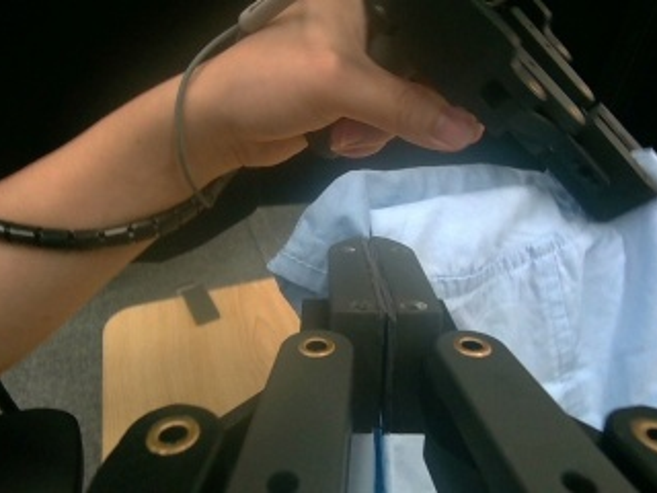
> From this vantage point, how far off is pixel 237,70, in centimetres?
about 17.3 centimetres
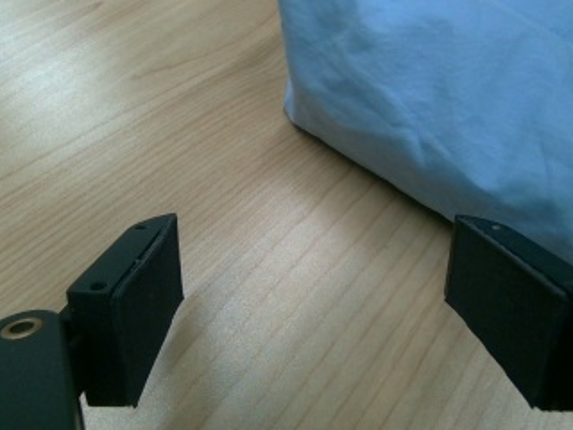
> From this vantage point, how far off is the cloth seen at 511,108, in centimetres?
about 10.3 centimetres
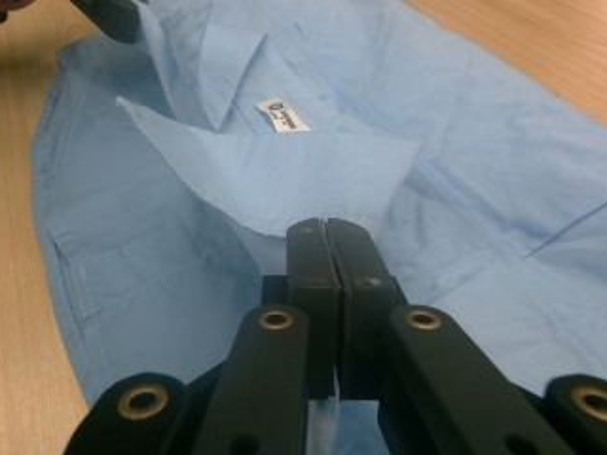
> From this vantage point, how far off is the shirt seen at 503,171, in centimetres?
about 19.6 centimetres
